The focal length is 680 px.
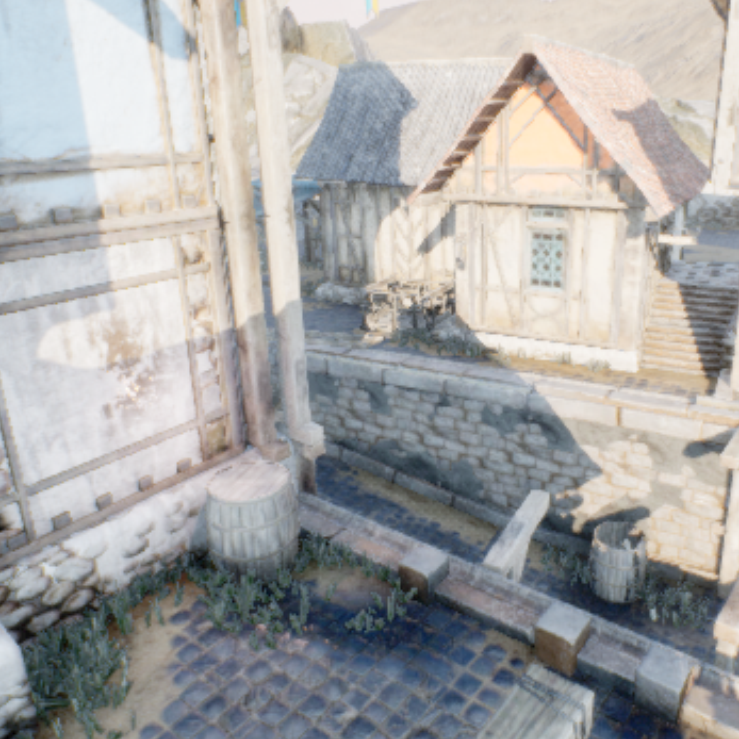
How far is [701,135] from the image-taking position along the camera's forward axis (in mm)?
33606

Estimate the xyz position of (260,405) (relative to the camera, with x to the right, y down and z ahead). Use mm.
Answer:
(-1299, 431, 8874)

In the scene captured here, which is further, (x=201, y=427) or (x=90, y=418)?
(x=201, y=427)

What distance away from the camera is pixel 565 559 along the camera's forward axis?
12.9 m

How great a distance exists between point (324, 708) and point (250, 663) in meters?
0.98

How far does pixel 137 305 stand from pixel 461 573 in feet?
15.2

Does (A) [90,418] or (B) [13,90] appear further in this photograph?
(A) [90,418]

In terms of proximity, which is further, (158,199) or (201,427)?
(201,427)

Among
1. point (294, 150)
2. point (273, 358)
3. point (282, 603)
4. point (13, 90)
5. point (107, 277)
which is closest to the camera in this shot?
point (13, 90)

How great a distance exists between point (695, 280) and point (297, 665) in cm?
1245

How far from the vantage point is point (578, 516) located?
13136mm

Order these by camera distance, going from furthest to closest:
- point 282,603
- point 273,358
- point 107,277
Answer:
point 273,358, point 282,603, point 107,277

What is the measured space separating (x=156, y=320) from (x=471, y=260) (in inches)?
333

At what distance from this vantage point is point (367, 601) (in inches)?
301

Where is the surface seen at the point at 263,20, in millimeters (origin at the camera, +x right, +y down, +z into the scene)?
(-1148, -3928, 7683)

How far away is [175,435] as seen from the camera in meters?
8.24

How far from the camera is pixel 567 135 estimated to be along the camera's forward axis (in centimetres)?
1254

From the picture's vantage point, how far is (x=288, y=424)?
9521mm

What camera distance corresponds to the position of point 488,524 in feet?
46.4

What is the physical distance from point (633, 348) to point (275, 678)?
31.9 feet

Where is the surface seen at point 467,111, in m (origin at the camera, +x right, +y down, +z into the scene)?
(2.60, -6.70, 17.15)

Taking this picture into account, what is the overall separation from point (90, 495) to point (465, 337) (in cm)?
932

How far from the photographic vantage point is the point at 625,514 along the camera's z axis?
12573 millimetres
